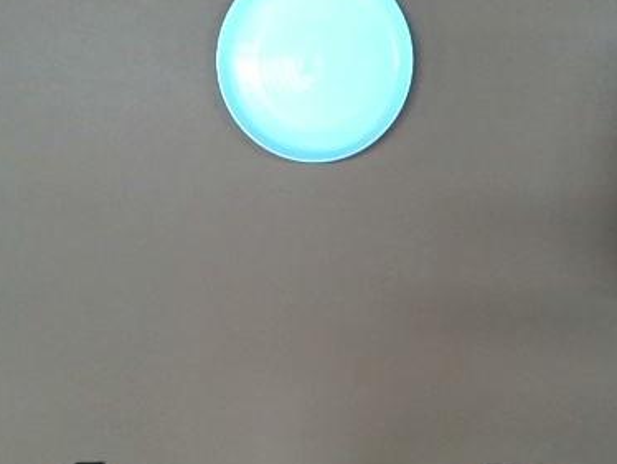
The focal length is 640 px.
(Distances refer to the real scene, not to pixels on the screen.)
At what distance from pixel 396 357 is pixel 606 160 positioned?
11.27 inches

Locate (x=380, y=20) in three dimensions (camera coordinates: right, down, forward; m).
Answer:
(0.067, -0.196, 0.599)

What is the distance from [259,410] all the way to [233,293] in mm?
132

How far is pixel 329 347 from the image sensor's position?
66.7 cm

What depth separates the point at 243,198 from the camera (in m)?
0.650

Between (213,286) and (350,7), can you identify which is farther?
(213,286)

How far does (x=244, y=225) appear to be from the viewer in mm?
655

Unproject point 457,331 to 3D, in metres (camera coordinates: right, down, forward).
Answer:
(0.155, 0.103, 0.653)

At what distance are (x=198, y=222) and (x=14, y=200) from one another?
0.635 feet

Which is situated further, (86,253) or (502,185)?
(86,253)

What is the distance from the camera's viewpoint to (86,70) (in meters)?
0.644

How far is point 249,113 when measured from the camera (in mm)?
624

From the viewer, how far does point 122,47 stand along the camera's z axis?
0.637 m

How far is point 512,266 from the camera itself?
63.7 centimetres

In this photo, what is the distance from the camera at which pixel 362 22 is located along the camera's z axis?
601 mm

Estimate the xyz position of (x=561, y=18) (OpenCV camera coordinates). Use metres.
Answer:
(0.238, -0.200, 0.596)

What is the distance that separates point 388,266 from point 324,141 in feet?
0.465

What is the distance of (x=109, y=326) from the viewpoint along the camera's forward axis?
2.247 ft

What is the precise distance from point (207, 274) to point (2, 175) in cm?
23.2

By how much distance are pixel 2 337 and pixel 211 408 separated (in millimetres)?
239

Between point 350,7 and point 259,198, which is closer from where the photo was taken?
point 350,7
